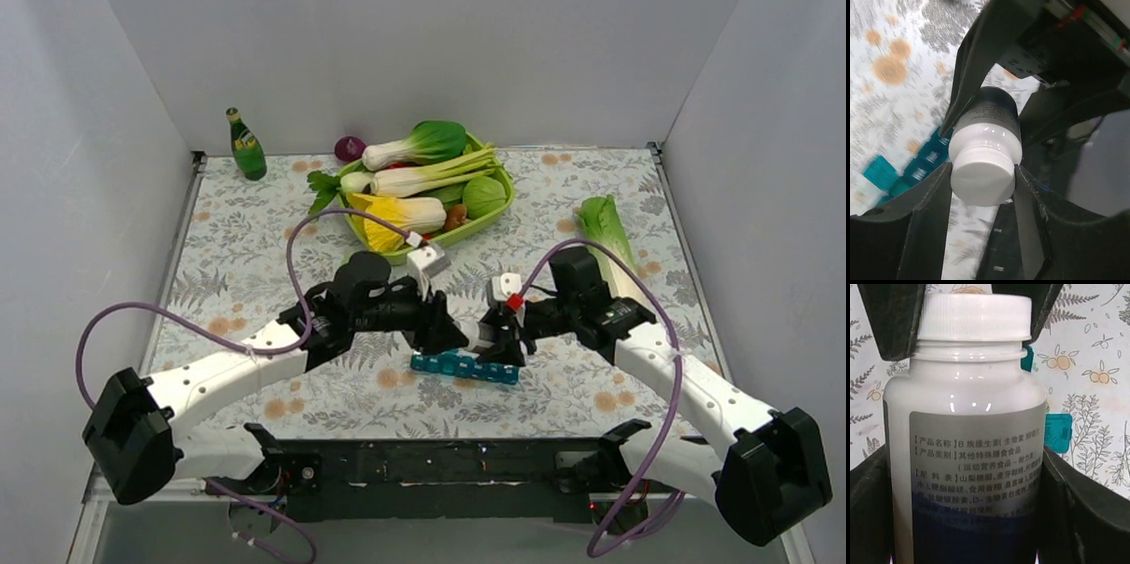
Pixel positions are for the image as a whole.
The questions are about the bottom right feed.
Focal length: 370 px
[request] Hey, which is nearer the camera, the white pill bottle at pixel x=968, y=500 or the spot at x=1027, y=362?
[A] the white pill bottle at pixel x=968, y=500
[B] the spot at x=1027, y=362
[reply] A
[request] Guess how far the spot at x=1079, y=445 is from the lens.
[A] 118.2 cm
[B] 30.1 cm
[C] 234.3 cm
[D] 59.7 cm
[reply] B
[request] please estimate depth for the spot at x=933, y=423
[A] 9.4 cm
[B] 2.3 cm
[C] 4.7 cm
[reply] A
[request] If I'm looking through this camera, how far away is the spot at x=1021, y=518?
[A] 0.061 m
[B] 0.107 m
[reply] B
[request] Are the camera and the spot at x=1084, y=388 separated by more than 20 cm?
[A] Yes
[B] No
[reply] A
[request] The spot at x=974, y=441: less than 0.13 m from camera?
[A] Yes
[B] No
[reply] A
